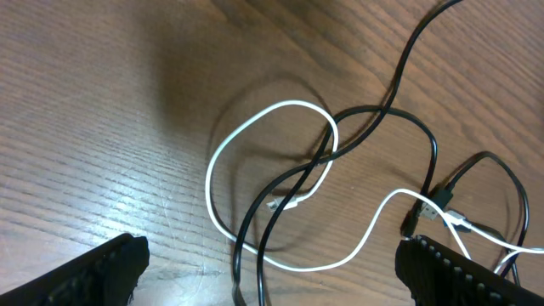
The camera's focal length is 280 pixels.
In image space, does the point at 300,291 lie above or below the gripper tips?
In the photo, the point at 300,291 is below the gripper tips.
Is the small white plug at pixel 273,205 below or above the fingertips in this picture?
The small white plug at pixel 273,205 appears above the fingertips in the picture.
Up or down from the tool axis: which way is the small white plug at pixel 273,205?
It's down in the gripper's frame.
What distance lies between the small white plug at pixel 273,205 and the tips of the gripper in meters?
Something like 0.131m.
